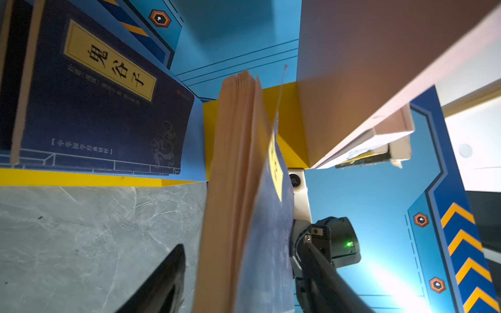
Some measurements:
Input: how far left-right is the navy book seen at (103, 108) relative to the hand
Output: 13.8 centimeters to the left
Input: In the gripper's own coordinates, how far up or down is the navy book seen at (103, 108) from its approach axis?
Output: 4.7 centimeters up
